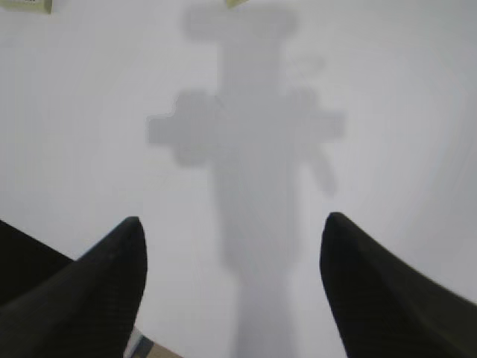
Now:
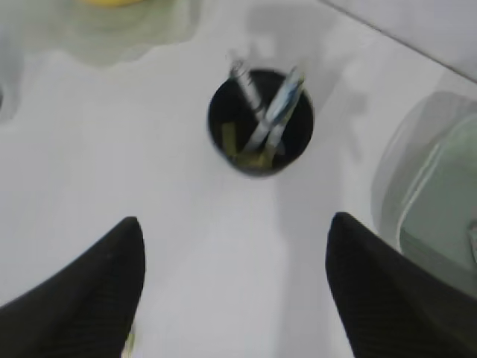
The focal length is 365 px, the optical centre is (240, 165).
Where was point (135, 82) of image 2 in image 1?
out of view
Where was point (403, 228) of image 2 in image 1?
out of view
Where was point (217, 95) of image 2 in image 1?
out of view
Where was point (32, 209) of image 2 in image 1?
out of view
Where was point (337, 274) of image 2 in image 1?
on the gripper
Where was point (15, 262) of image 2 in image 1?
out of view
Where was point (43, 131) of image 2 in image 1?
out of view
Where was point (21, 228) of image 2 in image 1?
out of view
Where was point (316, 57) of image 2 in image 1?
out of view
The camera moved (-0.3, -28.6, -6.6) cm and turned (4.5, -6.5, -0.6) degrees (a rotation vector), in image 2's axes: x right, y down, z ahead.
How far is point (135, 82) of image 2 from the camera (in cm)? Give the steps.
Same point in image 1: out of view, so can't triangulate
Depth ≈ 38.2 cm
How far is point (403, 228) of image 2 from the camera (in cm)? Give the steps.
Same point in image 1: out of view, so can't triangulate
Depth ≈ 35.9 cm
